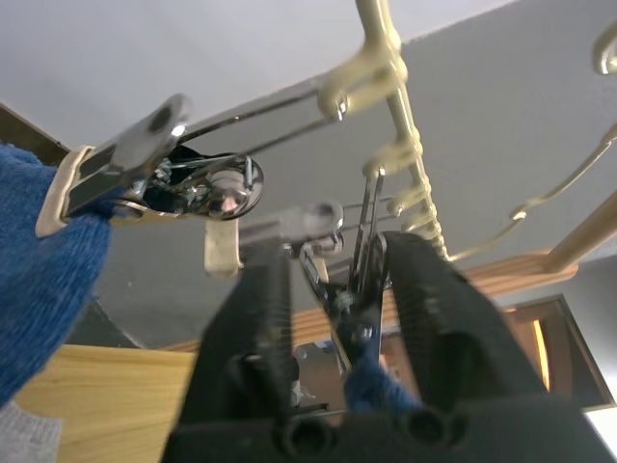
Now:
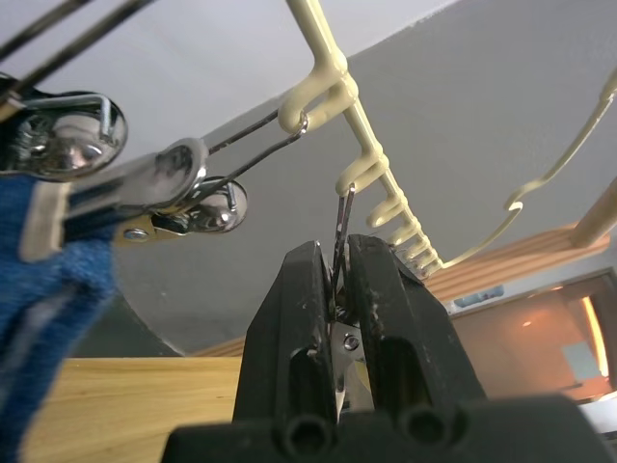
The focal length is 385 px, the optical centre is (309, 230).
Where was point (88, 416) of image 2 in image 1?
[59, 406]
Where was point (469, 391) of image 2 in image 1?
on the gripper
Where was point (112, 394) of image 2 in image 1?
[85, 385]
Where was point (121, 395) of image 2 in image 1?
[95, 386]
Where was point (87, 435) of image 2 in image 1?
[57, 426]
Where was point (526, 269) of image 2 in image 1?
[499, 289]
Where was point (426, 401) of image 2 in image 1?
on the gripper
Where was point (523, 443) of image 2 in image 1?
on the gripper
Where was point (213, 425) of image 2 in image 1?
on the gripper
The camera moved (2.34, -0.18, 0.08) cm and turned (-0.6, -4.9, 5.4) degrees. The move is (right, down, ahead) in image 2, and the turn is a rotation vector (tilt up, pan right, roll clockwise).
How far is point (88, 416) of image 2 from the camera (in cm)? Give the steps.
Same point in image 1: (59, 406)
Lens distortion: small
With the camera's turn undone = (59, 406) rotated by (0.6, 4.9, -5.4) degrees = (121, 413)
Shift in x = 121 - 88 = 33 px
Pixels from centre = 121 - 309 = -188 px
Depth = (focal length * move right - pixels from centre * move ahead) / shift = (385 * 2.34 - (-188) * 0.08) / 33 = (900.9 - (-15.04)) / 33 = 915.94 / 33 = 27.8 cm
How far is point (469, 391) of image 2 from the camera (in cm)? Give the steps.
Same point in image 1: it moves with the camera, so can't triangulate
Depth ≈ 5.8 cm
